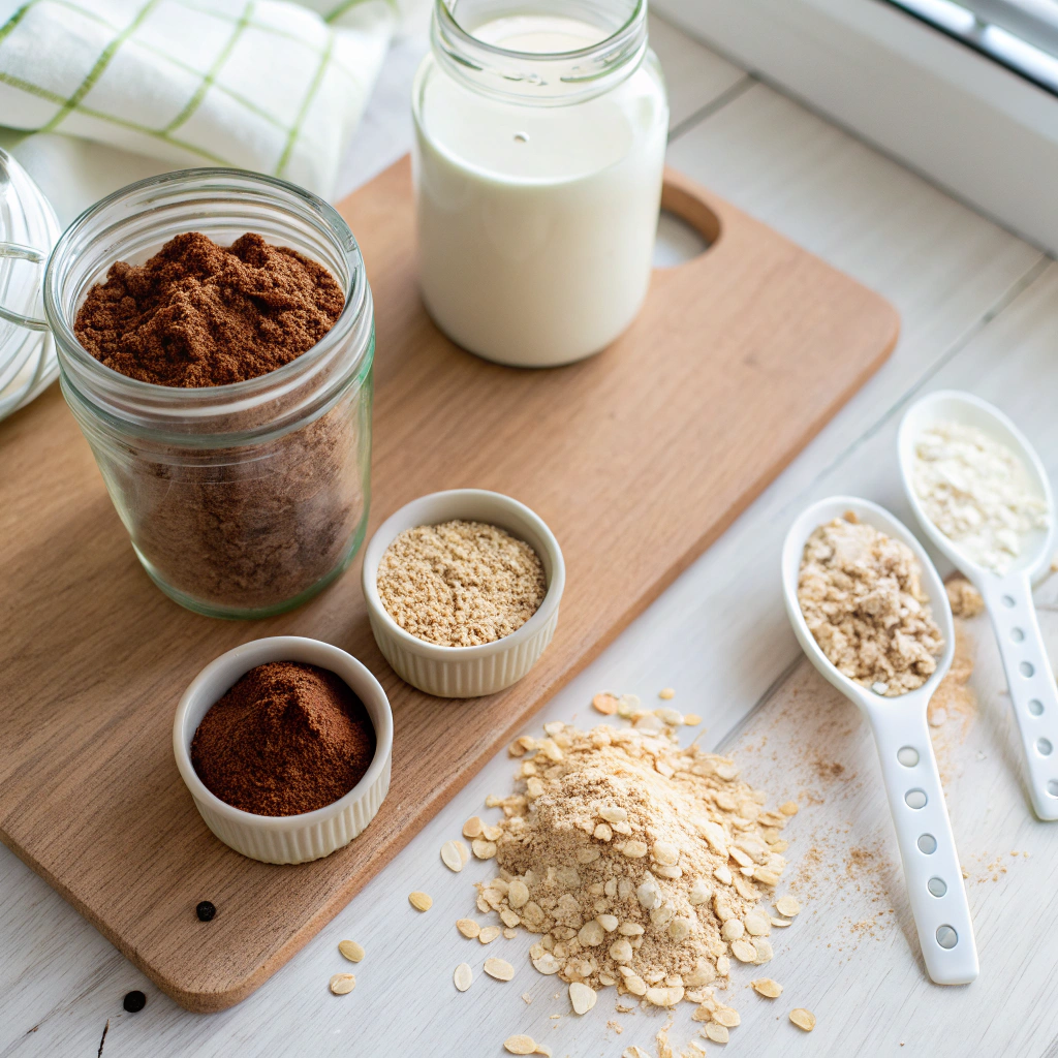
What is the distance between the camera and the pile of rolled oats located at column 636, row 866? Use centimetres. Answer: Its depth is about 47.6 centimetres.
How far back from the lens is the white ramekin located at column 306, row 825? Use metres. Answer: The camera is 0.461 metres from the white ramekin located at column 306, row 825.
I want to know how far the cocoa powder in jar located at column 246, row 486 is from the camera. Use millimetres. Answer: I'd estimate 471 millimetres.
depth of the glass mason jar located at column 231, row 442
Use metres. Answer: The camera is 0.456 metres from the glass mason jar located at column 231, row 442.
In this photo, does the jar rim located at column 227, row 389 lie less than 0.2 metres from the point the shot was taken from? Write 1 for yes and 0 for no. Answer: 0
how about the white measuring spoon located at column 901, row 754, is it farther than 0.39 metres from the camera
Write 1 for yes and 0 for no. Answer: 1
